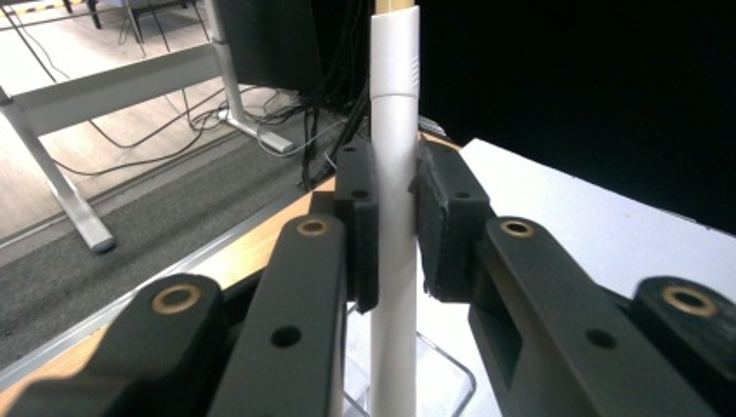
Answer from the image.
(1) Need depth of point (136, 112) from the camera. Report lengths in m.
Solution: roughly 1.862 metres
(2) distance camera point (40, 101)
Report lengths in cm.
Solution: roughly 116.0 centimetres
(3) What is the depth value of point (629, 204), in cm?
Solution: roughly 38.5 centimetres
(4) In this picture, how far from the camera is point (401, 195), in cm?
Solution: roughly 10.6 centimetres
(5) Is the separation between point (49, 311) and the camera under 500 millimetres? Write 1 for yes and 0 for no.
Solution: 0
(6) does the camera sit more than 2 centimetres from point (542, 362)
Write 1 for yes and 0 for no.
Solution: 1
